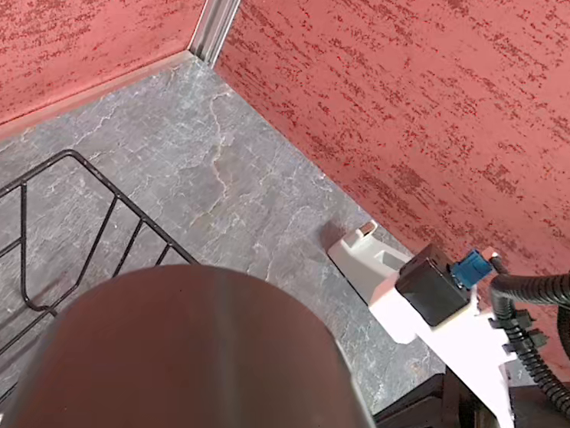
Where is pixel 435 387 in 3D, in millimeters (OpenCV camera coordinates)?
(91, 103, 348)

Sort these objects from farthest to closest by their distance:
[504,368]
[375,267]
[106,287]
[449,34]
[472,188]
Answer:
1. [472,188]
2. [449,34]
3. [375,267]
4. [504,368]
5. [106,287]

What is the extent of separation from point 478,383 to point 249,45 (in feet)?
1.876

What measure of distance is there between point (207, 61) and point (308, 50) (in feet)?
0.514

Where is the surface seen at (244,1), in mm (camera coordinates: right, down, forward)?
(-62, -276, 731)

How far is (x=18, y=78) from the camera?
1.603 feet

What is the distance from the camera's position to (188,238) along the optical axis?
52.5cm

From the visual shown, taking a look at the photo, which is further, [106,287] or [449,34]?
[449,34]

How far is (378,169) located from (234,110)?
208 millimetres

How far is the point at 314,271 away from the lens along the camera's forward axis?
58.6cm

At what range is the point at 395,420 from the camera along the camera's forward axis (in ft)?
1.131

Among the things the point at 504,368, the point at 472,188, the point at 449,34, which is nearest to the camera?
the point at 504,368

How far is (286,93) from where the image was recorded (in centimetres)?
76.0

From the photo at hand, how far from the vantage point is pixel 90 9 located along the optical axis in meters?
0.519

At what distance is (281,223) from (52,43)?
0.308m

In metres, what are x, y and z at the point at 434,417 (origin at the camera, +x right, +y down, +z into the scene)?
(0.084, 0.112, 0.323)

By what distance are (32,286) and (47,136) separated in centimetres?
17.4

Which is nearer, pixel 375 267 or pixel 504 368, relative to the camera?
pixel 504 368

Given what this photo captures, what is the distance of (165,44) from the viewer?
705mm

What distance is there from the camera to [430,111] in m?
0.675

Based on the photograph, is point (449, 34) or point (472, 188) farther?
point (472, 188)

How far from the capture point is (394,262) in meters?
0.605

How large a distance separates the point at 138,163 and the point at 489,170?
41.4 cm
